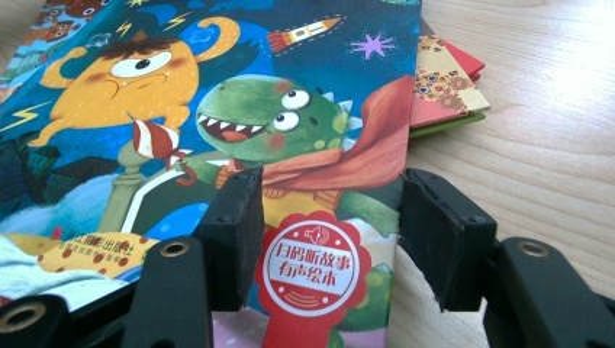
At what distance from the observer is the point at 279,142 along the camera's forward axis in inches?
5.07

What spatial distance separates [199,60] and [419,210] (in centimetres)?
14.3

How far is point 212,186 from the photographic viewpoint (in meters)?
0.122

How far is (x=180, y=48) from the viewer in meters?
0.180

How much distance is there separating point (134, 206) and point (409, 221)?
0.102m

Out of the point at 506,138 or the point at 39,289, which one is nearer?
the point at 39,289

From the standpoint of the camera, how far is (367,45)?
6.13 inches

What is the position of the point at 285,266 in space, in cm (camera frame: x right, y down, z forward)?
(-0.7, 2.9, 10.0)

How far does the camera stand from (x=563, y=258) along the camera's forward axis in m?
0.060

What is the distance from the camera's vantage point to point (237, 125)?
0.138 m

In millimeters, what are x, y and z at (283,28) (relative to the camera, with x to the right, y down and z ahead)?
(-13, -81, 175)

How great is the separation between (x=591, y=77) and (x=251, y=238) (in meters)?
0.191

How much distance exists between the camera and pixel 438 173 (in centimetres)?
14.4

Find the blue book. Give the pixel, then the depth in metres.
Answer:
[219, 87], 0.155 metres

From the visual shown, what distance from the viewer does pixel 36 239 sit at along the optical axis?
0.123 meters

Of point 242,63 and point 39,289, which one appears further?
point 242,63

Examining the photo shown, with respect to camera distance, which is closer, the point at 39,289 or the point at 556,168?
the point at 39,289

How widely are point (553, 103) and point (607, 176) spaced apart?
4.4 cm
